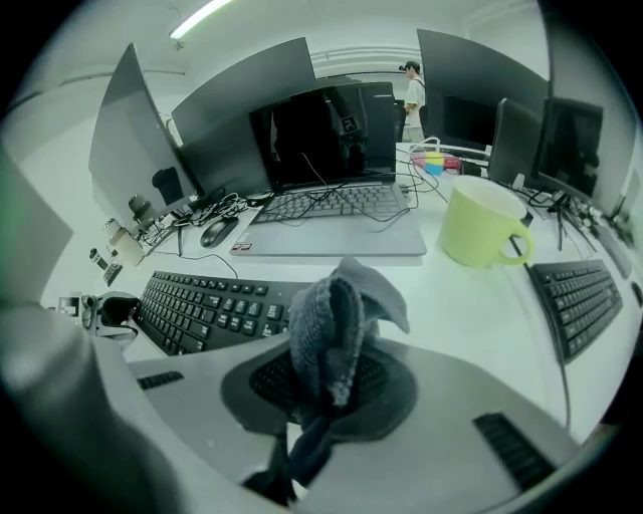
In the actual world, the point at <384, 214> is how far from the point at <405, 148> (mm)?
Estimated: 609mm.
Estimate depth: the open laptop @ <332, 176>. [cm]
32.7cm from the camera.
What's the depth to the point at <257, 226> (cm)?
Its depth is about 29.1cm.
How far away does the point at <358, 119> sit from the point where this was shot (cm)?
23.6cm or so.
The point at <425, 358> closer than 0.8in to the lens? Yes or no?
no
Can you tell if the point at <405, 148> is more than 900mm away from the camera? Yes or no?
no
